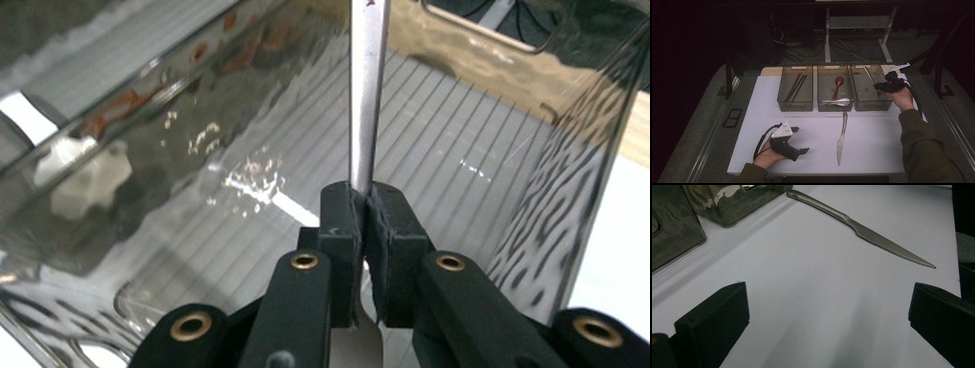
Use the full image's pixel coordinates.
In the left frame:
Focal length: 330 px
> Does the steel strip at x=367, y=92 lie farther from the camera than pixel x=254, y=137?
no
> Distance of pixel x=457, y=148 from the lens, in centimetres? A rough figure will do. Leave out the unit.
21
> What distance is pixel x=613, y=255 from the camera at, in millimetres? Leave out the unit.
175
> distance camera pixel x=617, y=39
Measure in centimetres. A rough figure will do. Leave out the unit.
17
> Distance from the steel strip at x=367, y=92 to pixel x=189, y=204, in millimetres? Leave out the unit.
142
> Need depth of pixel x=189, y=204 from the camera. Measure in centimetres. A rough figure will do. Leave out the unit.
19
